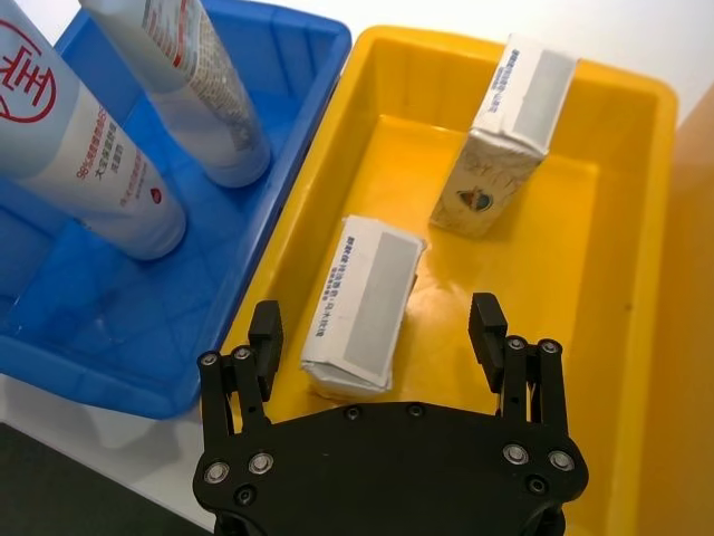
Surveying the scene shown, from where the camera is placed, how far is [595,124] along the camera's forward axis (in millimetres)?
258

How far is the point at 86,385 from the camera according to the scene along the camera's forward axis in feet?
0.631

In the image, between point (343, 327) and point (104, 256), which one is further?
point (104, 256)

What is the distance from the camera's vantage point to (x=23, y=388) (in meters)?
0.264

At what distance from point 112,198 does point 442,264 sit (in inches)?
7.27

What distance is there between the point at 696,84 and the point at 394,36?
229 millimetres

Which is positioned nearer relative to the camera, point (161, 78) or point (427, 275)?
point (161, 78)

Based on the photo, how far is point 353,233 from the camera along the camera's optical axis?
168mm

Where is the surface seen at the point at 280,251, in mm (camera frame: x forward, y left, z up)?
(210, 37, 7)

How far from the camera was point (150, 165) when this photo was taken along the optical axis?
244 mm

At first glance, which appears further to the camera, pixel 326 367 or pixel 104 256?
pixel 104 256

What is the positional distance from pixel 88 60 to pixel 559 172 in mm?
313

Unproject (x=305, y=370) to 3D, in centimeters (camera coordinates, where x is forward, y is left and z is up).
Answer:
(15.5, 1.9, -3.7)

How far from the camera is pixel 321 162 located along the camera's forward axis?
0.227 metres

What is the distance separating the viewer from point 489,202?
0.228m

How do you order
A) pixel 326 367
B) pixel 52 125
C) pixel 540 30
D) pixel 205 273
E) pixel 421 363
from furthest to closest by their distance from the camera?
pixel 540 30, pixel 205 273, pixel 421 363, pixel 52 125, pixel 326 367

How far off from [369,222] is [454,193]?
84mm

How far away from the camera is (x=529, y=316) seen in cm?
25.6

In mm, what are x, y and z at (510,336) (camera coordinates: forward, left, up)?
(156, -54, -25)

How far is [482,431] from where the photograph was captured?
113mm

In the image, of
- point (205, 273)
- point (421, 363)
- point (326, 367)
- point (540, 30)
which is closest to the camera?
point (326, 367)

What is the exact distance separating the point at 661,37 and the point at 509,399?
0.335 metres

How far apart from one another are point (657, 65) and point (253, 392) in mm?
360
